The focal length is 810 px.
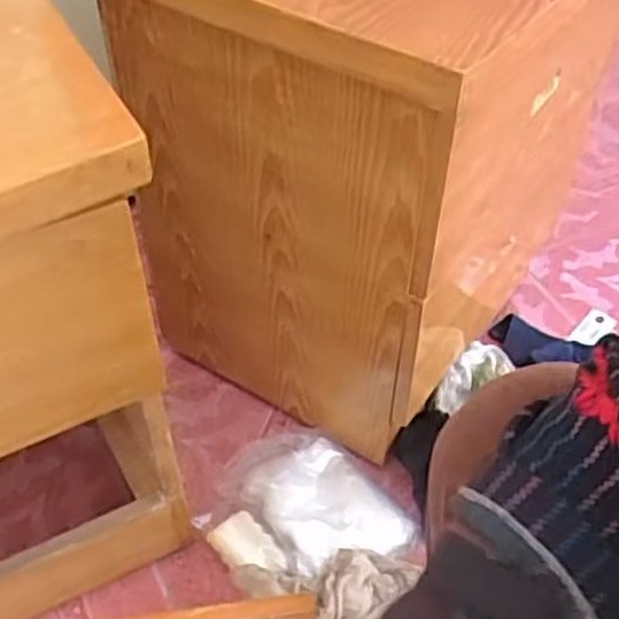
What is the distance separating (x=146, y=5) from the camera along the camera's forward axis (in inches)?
25.89

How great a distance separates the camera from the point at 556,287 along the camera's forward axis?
107.3 centimetres

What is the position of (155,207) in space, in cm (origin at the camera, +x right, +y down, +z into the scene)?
(-15.4, -10.1, 82.0)

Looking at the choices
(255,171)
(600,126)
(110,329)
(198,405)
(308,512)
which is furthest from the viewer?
(600,126)

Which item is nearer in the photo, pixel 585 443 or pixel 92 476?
pixel 585 443

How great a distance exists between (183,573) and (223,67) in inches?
18.94

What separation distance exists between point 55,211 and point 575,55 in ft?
1.524

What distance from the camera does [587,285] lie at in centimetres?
107.4

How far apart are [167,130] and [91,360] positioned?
284mm

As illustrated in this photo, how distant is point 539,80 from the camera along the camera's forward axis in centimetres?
65.5

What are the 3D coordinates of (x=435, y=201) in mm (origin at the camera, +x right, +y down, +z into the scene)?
(93, -78, 596)

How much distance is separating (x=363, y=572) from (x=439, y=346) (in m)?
0.266

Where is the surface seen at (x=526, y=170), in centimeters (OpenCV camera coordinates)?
(21.0, -13.3, 78.8)

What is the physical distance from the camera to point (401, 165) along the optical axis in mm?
594

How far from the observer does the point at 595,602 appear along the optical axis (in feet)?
1.035

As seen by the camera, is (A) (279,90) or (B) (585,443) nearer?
(B) (585,443)

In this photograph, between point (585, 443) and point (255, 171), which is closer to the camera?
point (585, 443)

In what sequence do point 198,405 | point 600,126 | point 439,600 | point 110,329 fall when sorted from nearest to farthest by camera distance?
point 439,600 < point 110,329 < point 198,405 < point 600,126

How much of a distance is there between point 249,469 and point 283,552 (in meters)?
0.104

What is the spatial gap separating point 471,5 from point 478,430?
288mm

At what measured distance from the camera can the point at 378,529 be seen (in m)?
0.813

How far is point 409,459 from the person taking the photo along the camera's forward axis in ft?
2.863

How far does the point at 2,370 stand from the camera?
1.700 feet
